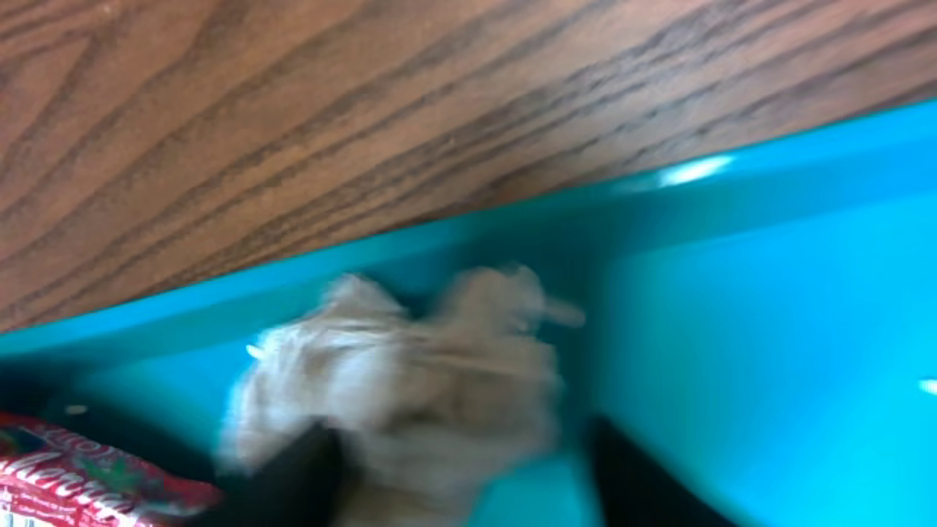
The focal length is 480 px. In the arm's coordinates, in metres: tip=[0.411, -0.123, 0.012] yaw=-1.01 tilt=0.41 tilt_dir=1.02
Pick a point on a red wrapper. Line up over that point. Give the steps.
Red wrapper: pixel (76, 483)
Spot straight below the gripper: (465, 433)
Error right in the image ≈ -0.077 m
Error up in the image ≈ -0.012 m
Image right, in the arm's axes = (cos(yaw), sin(yaw)) = (cos(-1.01), sin(-1.01)) = (0.532, -0.847)
Image up, in the arm's axes = (-sin(yaw), cos(yaw)) = (0.847, 0.532)
Move = error right × image right + error up × image up = -0.077 × (0.532, -0.847) + (-0.012) × (0.847, 0.532) = (-0.051, 0.059) m
Target = tip + move = (0.411, -0.123) + (-0.051, 0.059) = (0.360, -0.064) m
Distance to move = √((-0.051)² + 0.059²) = 0.078 m
Already lined up (within 0.02 m)? 0.078 ≥ 0.02, so no
